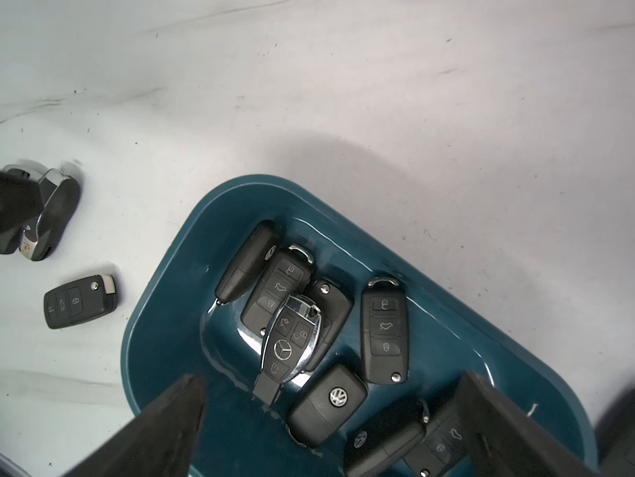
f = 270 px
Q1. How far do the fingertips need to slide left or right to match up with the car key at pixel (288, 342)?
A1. Estimate: 3.0 centimeters left.

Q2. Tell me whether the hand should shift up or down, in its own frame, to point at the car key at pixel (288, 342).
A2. The gripper should go down.

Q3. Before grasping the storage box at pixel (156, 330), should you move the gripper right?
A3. No

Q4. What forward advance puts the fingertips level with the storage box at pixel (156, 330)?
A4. Roughly 6.3 centimeters.

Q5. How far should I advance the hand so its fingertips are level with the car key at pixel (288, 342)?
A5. 6.8 centimeters from the fingertips.

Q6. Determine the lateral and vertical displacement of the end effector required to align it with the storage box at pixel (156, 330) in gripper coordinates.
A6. Shift 11.1 centimeters left and 3.6 centimeters down.

